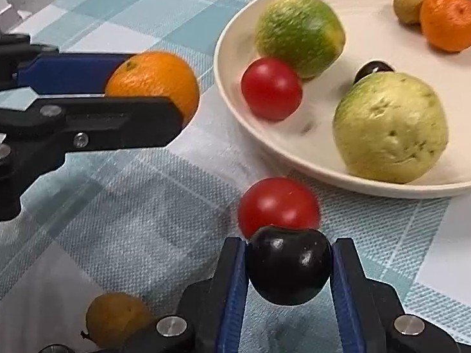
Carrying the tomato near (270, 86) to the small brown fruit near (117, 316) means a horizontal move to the left in the frame.
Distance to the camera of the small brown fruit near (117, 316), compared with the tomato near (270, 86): closer.
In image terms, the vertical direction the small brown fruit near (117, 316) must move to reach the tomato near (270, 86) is up.
